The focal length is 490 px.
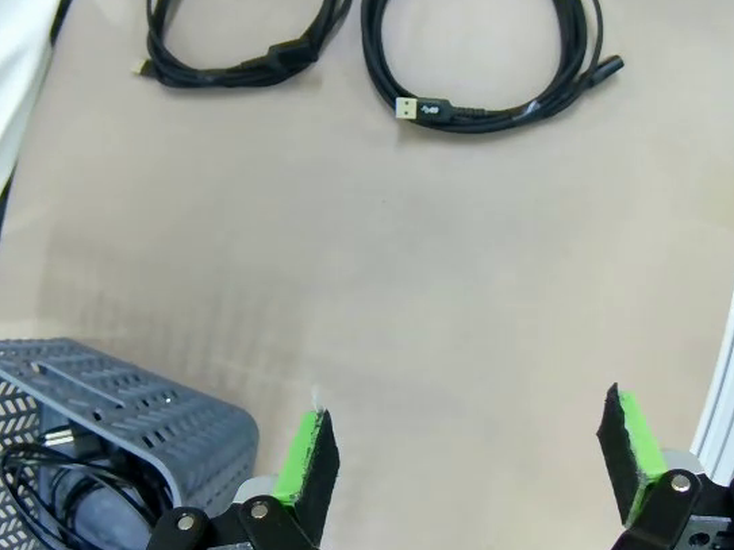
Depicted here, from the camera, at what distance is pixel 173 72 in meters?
0.325

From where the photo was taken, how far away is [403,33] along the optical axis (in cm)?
31.5

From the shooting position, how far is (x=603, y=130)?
0.293 metres

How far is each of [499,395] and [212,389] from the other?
0.197 m

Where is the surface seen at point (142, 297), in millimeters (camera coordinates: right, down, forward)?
(-168, 18, 342)

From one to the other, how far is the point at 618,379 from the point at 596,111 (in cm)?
17.8

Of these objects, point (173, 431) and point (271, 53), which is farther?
point (271, 53)

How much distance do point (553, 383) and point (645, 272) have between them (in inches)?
3.75

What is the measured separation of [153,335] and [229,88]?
0.632 feet

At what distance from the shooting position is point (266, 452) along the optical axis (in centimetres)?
32.5

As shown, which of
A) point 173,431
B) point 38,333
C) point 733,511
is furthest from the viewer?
point 38,333

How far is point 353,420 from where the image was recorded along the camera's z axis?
316 mm

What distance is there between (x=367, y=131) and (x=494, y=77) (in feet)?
0.310

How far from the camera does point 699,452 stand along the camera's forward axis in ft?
0.906

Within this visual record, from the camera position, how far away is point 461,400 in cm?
30.5

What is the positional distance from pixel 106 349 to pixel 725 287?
1.521ft

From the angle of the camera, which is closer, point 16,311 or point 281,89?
point 281,89

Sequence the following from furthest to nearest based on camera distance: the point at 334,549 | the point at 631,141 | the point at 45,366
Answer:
the point at 334,549 → the point at 631,141 → the point at 45,366

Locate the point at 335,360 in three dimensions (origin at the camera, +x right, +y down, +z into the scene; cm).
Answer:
(-2.0, 5.6, 31.8)

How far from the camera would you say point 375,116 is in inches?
12.48

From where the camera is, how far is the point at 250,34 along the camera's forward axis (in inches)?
13.10

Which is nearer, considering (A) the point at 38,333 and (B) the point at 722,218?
(B) the point at 722,218

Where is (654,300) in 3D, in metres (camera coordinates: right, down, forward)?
(0.191, 0.017, 0.286)
